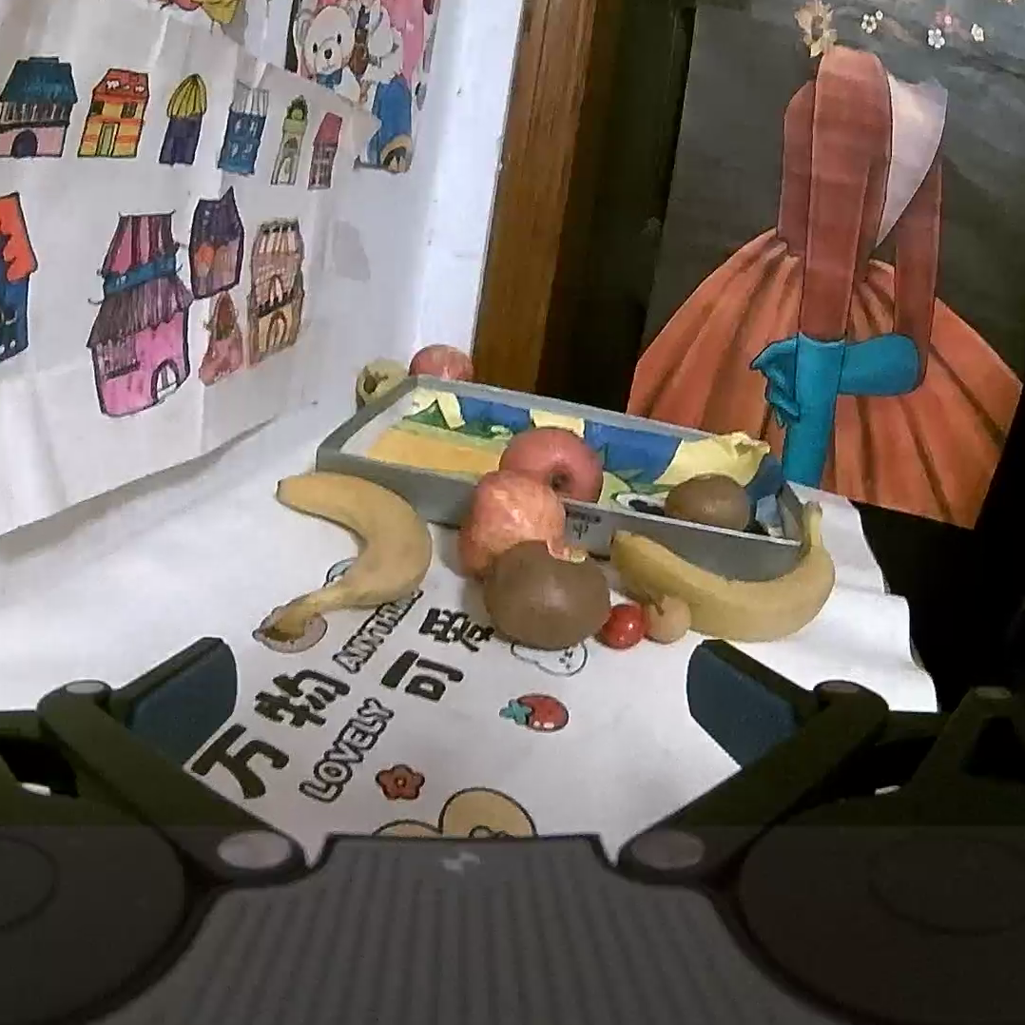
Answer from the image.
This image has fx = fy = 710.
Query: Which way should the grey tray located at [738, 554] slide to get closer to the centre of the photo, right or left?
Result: Left.
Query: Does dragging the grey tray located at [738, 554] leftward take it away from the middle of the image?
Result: No.
